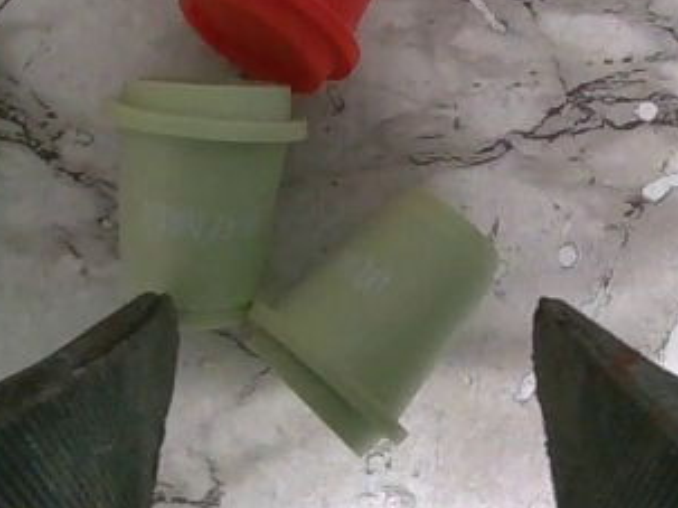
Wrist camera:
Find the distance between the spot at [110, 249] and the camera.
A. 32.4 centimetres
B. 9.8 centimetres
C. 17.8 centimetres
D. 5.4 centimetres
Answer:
C
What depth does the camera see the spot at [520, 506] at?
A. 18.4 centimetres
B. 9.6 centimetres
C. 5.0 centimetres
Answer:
A
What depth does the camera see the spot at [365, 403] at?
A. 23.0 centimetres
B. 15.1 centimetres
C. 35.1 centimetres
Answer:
B
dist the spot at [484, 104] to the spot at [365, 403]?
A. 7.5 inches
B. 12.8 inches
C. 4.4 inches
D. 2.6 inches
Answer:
D
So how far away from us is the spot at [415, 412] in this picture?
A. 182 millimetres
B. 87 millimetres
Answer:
A
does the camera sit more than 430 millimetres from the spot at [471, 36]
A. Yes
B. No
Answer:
B
